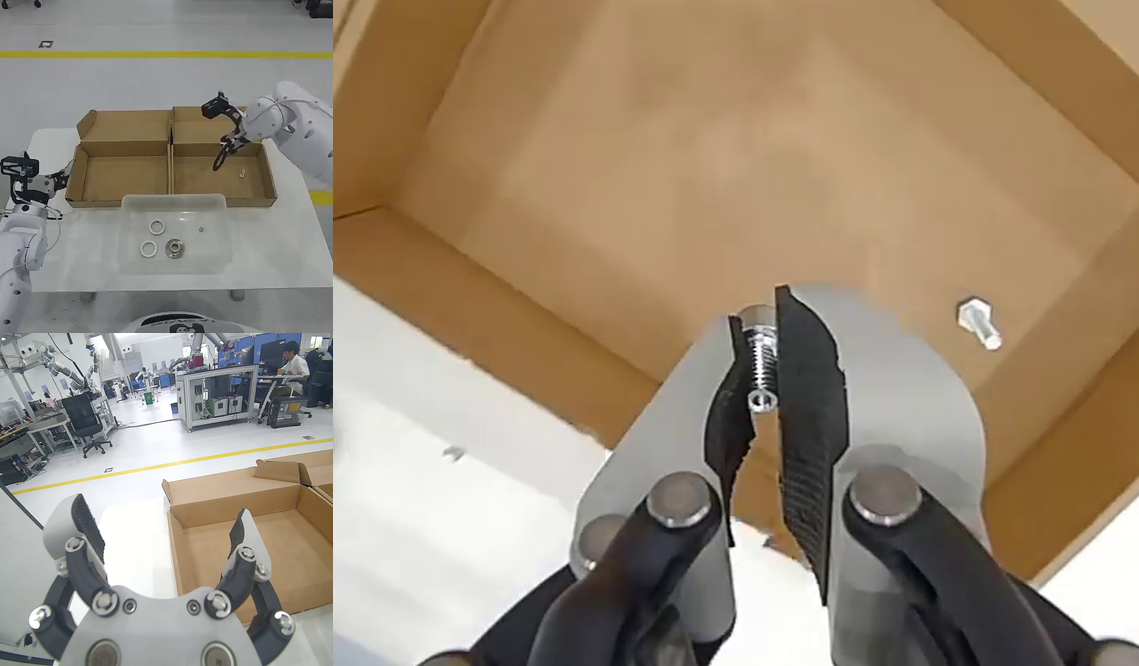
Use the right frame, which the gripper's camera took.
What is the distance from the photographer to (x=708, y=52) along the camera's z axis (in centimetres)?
27.2

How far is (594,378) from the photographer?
0.956 ft

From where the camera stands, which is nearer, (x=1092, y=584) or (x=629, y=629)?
(x=629, y=629)

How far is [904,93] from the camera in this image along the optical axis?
0.878 ft

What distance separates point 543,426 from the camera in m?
0.261

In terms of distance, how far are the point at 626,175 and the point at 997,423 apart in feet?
0.664

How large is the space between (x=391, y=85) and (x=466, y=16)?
0.040 meters

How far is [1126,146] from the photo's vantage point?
24.6 centimetres

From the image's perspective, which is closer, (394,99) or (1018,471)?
(394,99)

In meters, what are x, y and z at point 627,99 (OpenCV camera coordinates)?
(-0.047, -0.094, 0.282)

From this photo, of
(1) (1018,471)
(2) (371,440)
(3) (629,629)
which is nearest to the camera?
(3) (629,629)

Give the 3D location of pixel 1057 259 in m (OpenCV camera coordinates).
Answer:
(0.137, -0.032, 0.282)

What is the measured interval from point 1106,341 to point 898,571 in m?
0.259

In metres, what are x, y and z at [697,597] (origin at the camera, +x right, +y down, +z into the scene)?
(-0.006, 0.034, 0.087)

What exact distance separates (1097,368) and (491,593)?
1.102ft

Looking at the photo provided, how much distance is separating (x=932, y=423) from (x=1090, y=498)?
0.677 ft

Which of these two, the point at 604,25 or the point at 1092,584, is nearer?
the point at 604,25

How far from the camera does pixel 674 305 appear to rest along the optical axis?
0.309 metres

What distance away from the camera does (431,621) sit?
393 millimetres

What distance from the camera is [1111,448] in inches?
10.40

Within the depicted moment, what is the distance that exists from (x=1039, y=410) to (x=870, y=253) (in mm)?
112

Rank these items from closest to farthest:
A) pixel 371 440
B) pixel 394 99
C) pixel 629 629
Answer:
pixel 629 629, pixel 394 99, pixel 371 440

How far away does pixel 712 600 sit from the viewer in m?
0.089
